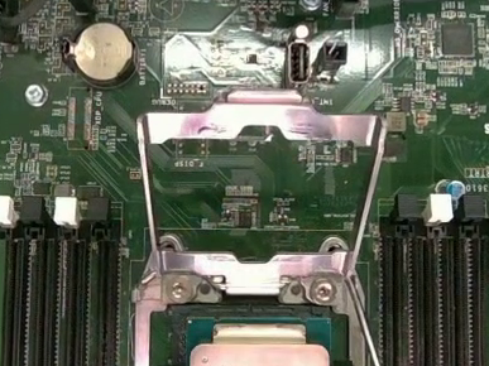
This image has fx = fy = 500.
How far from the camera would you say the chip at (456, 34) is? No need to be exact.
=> About 7 inches from the camera.
